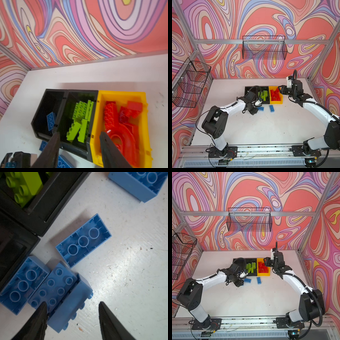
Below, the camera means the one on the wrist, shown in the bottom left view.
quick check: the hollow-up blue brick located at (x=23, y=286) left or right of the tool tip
Left.
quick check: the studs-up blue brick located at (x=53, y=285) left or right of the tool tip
Left.
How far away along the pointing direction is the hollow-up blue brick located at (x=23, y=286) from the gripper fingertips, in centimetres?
2.8 cm.
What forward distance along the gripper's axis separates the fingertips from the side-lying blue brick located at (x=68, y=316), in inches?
0.3 in.
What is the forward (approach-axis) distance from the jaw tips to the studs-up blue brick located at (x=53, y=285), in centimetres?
2.6 cm.
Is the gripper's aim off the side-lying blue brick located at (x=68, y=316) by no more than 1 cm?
No.
